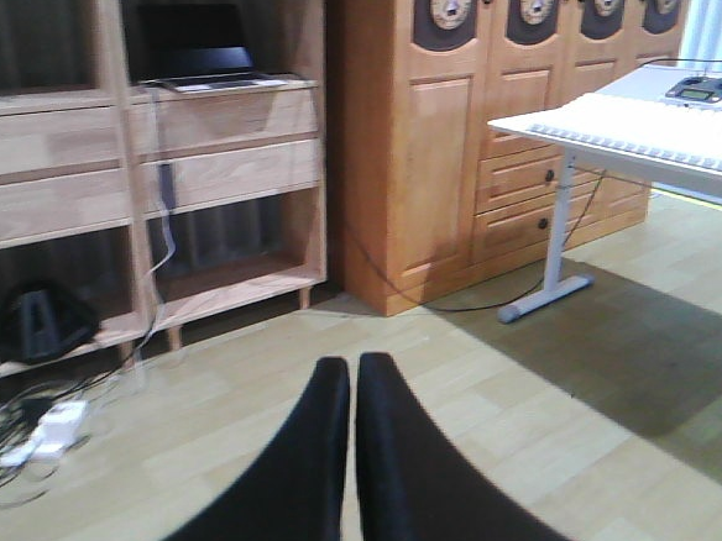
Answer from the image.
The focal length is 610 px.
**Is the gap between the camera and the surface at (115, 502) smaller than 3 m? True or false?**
true

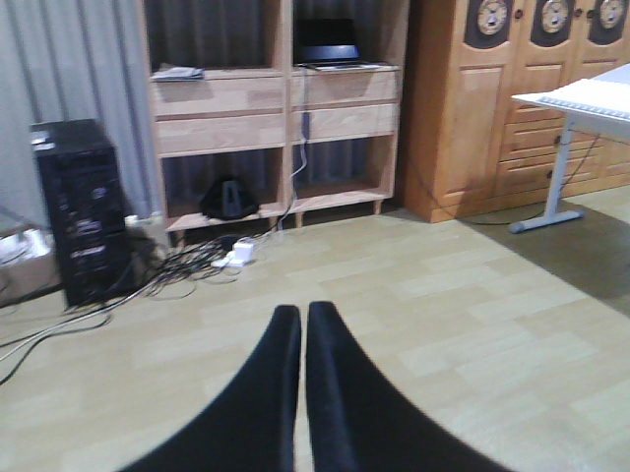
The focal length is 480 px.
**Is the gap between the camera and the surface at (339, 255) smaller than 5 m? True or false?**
true

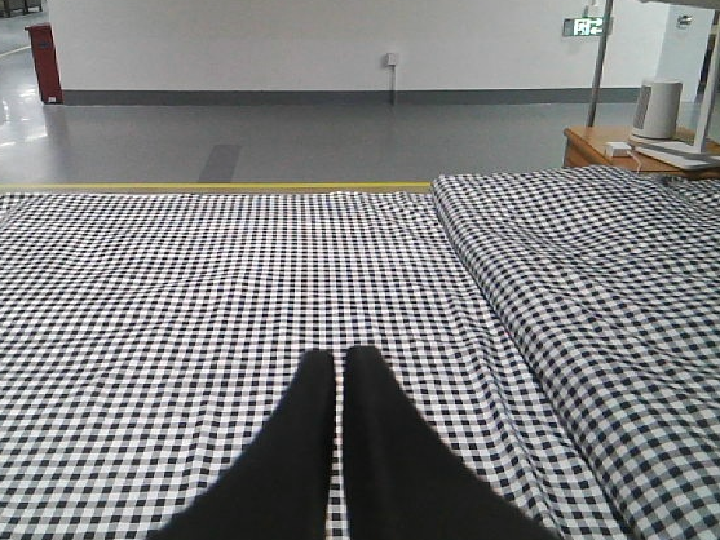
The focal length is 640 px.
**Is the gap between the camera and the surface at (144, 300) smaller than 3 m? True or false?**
true

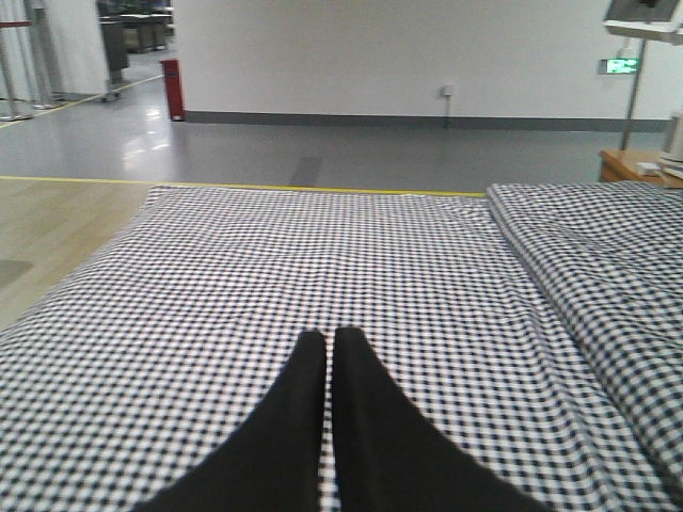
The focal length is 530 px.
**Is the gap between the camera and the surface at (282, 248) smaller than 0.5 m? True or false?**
false

